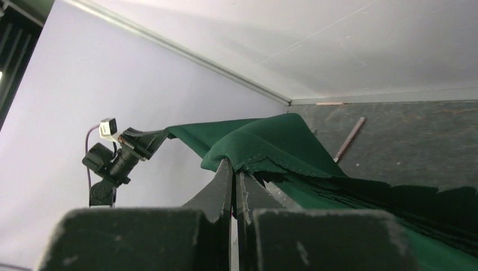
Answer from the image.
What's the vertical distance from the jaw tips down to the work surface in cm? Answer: roughly 36.8 cm
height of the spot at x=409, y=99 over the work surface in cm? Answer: roughly 0.0 cm
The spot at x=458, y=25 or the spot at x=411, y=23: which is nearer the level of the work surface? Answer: the spot at x=458, y=25
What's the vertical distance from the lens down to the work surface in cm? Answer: roughly 41.2 cm
